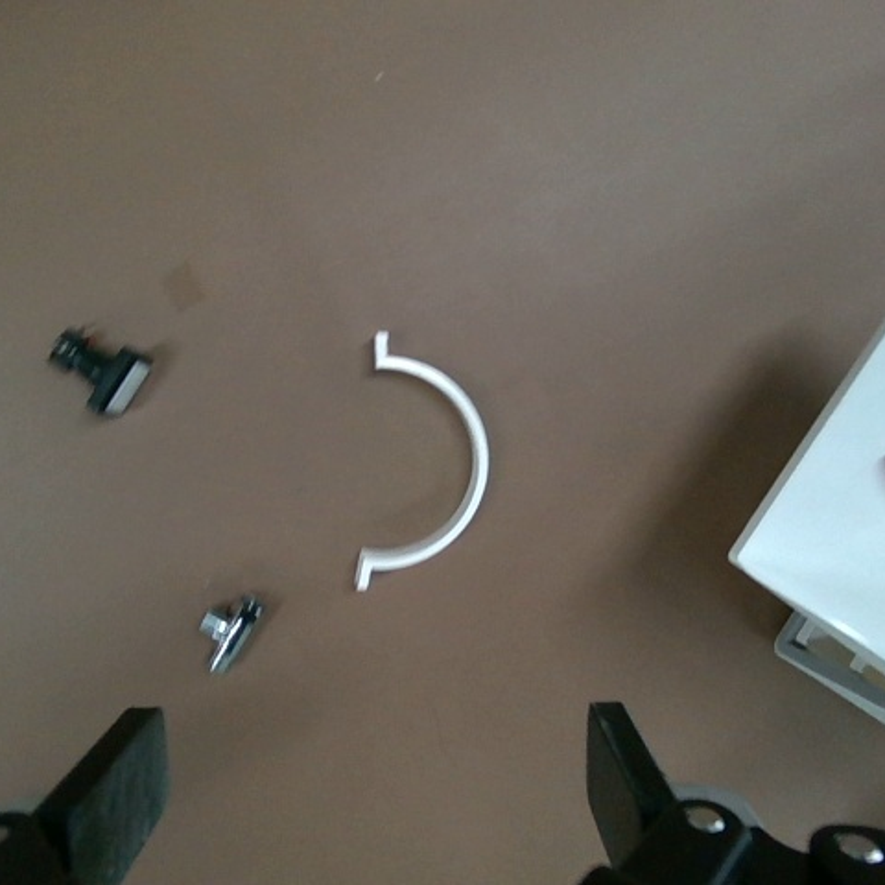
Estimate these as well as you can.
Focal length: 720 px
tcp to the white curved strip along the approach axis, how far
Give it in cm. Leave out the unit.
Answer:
38.0
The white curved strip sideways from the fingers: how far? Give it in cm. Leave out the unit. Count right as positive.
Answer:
-3.1
